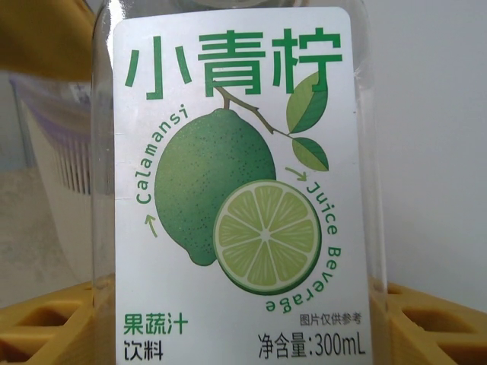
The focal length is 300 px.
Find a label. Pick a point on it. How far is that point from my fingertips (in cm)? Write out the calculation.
Where the fingertips would meet: at (243, 288), depth ≈ 9.4 cm
Label: at (237, 183), depth ≈ 6.2 cm
Ahead = object depth - fingertip depth = 6.2 - 9.4 = -3.2 cm
Right of the fingertips ≈ -0.2 cm
Down from the fingertips ≈ -3.3 cm
Straight-line distance = sqrt(ahead^2 + right^2 + down^2) = sqrt((-3.2)^2 + (-0.2)^2 + (-3.3)^2) = 4.6 cm
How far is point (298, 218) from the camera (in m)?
0.061
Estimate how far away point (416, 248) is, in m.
0.428
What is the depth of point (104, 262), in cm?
6.2
